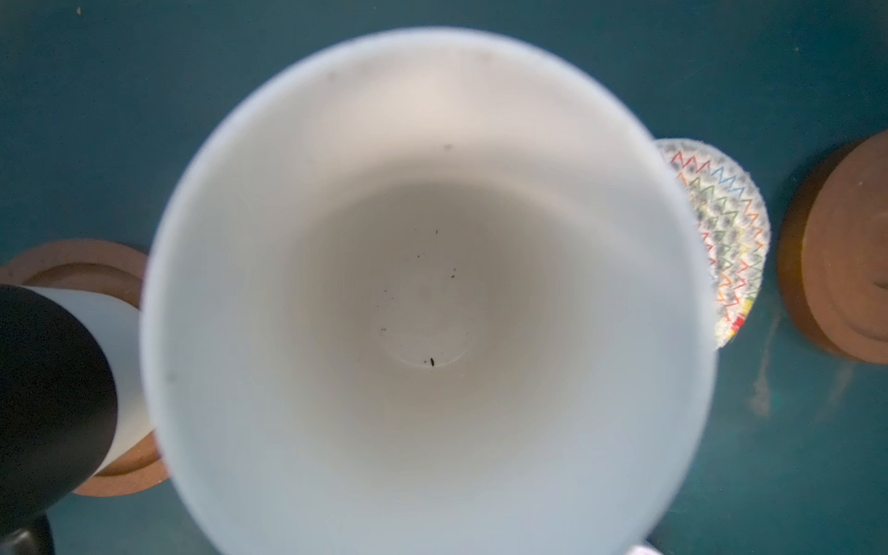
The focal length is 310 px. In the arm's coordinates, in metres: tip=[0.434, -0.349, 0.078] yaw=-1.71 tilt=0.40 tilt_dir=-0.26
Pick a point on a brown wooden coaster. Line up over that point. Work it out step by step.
Brown wooden coaster: pixel (88, 264)
Going straight down, the gripper lands at: (428, 405)
Offset right in the image ~ -0.154 m
Offset up in the image ~ 0.066 m
Image right, in the arm's axes = (cos(yaw), sin(yaw)) = (cos(-1.71), sin(-1.71)) = (-0.139, -0.990)
Image up, in the arm's axes = (-sin(yaw), cos(yaw)) = (0.990, -0.139)
Move = offset right * image right + offset up * image up = -0.154 * (-0.139, -0.990) + 0.066 * (0.990, -0.139) = (0.087, 0.143) m
New position = tip + move = (0.434, -0.349) + (0.087, 0.143) = (0.521, -0.206) m
Distance to move = sqrt(0.087**2 + 0.143**2) = 0.167 m
Lined up before the move (within 0.02 m)? 0.167 >= 0.02, so no
